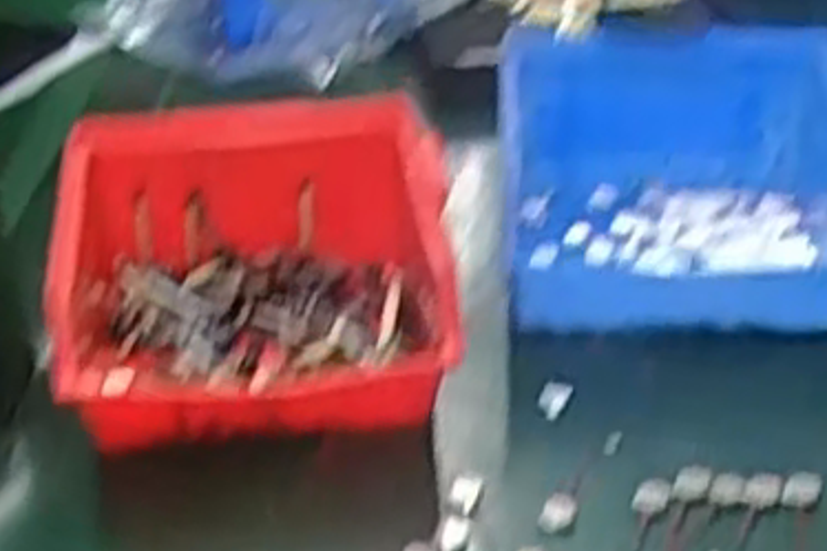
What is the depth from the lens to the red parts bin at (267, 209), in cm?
46.6
